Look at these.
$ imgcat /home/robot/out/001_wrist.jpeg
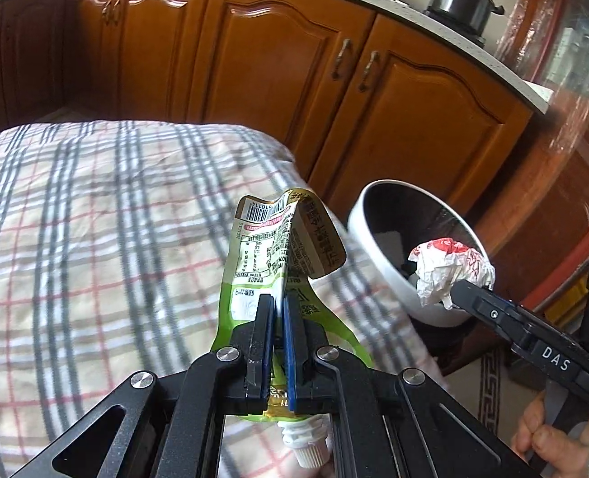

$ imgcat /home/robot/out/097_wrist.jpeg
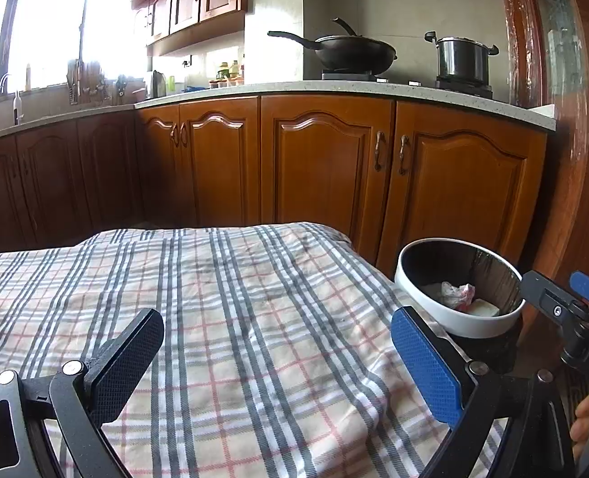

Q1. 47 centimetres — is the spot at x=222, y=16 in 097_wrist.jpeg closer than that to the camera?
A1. Nope.

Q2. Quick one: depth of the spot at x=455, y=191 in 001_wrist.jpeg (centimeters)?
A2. 66.0 centimetres.

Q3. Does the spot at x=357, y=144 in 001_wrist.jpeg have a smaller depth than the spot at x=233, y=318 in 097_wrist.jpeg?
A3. Nope.

